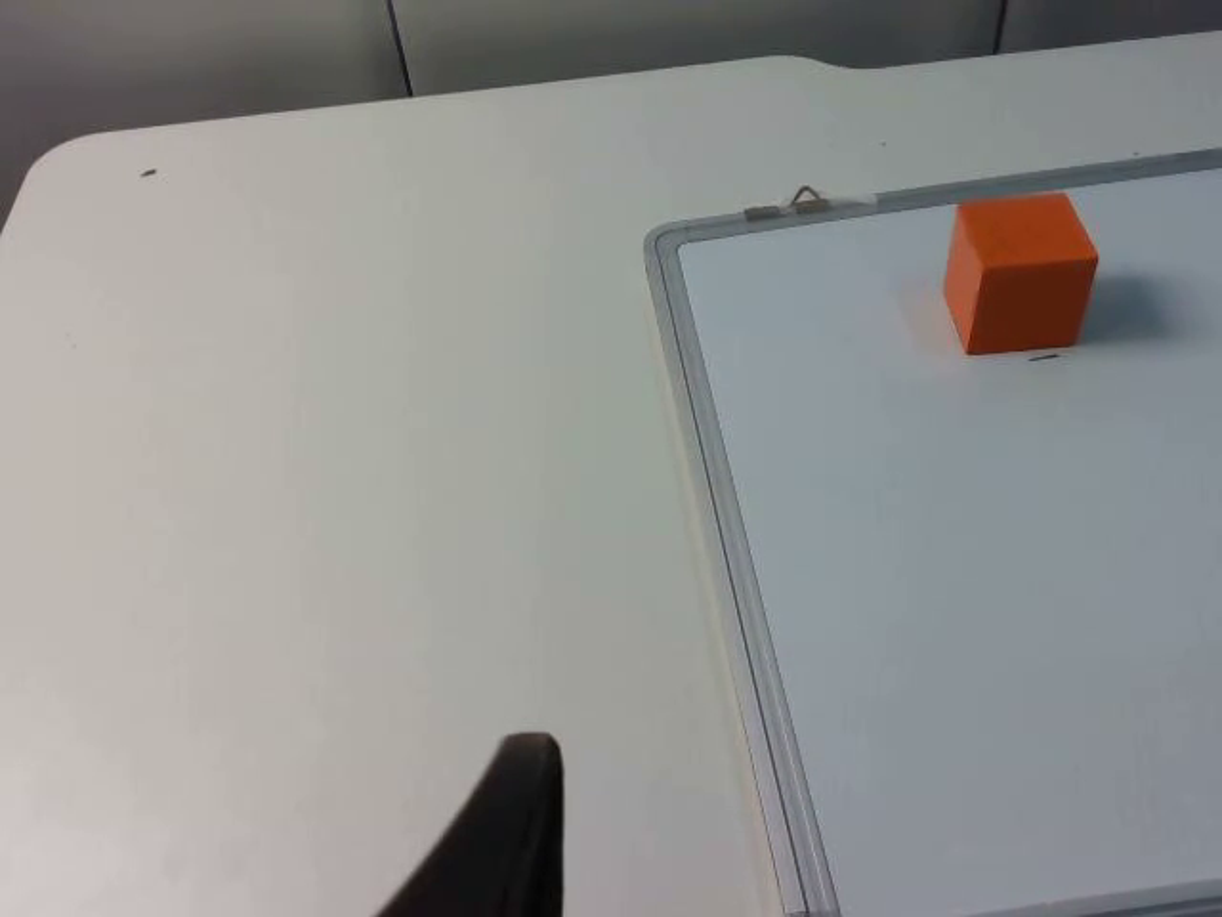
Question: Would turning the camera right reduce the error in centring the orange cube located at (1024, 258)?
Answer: Yes

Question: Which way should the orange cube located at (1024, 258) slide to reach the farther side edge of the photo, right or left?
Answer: Left

